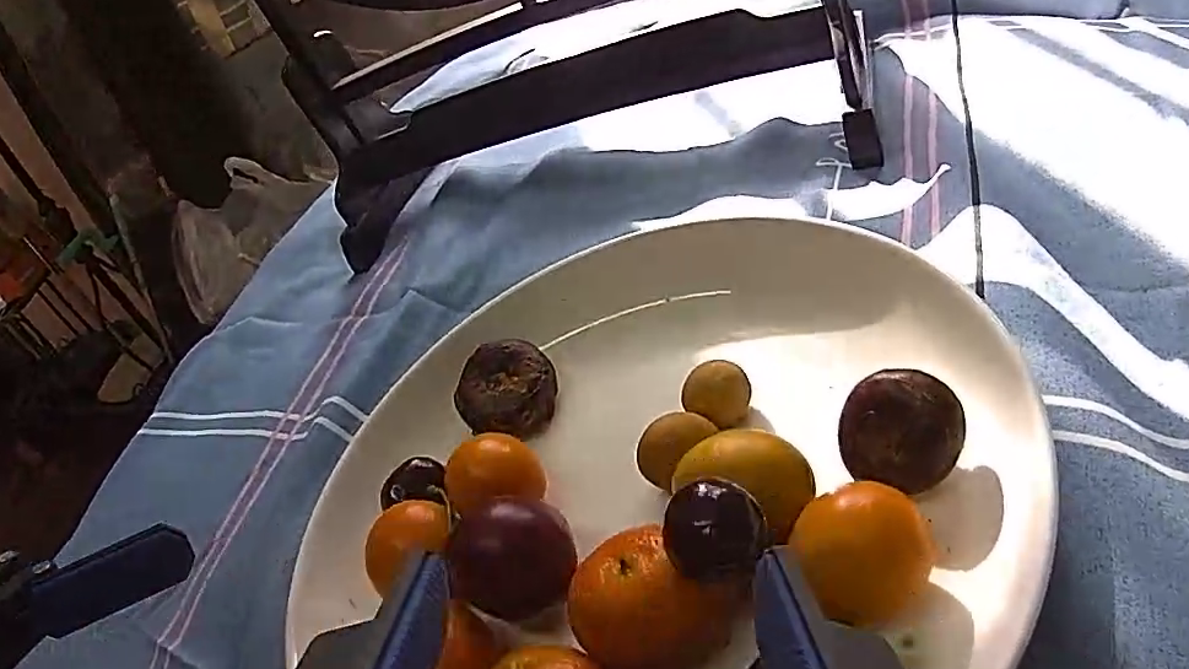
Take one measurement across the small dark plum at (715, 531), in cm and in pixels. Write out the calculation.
Physical size ≈ 2.7 cm
Endpoints: (691, 580), (738, 486)
Size in pixels = √((738 − 691)² + (580 − 486)²) = 105 px
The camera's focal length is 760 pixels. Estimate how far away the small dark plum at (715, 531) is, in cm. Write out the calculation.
Depth = focal length × physical size ÷ size in pixels = 760 × 2.7 ÷ 105 = 19.5 cm
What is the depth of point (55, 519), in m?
2.163
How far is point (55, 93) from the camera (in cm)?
135.4
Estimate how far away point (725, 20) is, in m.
0.392
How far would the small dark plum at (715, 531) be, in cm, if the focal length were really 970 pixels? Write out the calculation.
Depth = focal length × physical size ÷ size in pixels = 970 × 2.7 ÷ 105 = 24.9 cm
